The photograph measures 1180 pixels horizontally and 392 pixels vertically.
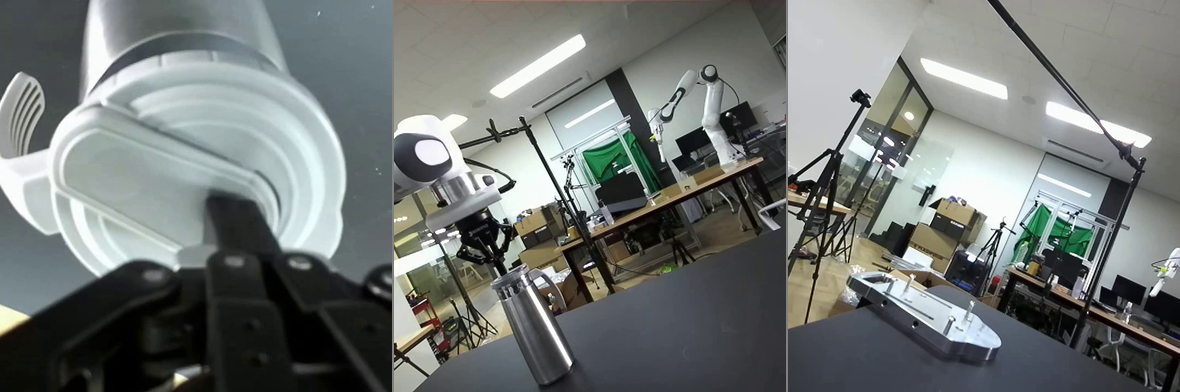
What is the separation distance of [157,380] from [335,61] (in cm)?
33.3

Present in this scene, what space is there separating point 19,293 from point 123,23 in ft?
1.180

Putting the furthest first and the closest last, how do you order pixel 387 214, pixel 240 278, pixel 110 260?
1. pixel 387 214
2. pixel 110 260
3. pixel 240 278

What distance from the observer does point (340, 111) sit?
0.434m

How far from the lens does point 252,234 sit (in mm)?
147

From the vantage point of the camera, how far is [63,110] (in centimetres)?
41.4

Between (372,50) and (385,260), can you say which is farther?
(385,260)

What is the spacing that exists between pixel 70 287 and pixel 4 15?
24.6 centimetres

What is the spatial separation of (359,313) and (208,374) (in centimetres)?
2.9

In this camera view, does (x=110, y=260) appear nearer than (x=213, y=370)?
No

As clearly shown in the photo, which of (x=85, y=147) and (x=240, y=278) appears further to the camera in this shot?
(x=85, y=147)

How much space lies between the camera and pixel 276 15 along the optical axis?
0.390 metres

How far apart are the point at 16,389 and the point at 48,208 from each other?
11.4 cm

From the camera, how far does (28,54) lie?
38.8 cm

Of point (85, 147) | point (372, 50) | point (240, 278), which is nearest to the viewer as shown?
point (240, 278)

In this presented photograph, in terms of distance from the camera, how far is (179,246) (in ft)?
0.605

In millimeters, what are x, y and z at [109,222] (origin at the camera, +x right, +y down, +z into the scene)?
(-28, 8, 185)

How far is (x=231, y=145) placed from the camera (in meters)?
0.173

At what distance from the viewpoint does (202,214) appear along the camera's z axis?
0.179 m

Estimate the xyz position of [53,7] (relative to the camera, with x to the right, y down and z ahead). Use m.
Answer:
(-0.094, -0.125, 0.371)

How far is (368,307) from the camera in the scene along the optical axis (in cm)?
10.9

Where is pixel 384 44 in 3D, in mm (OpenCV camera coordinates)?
(126, -103, 408)

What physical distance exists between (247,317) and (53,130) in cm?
34.7
